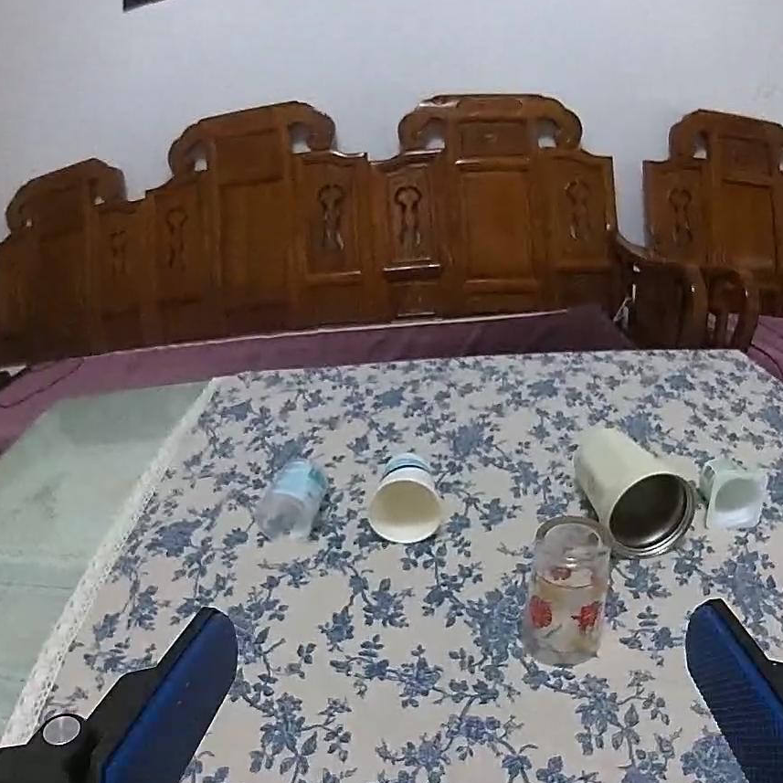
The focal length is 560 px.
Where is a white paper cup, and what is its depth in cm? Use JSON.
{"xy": [406, 513], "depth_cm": 53.9}
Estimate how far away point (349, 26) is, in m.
1.262
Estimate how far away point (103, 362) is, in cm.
143.3
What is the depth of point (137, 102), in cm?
129.3
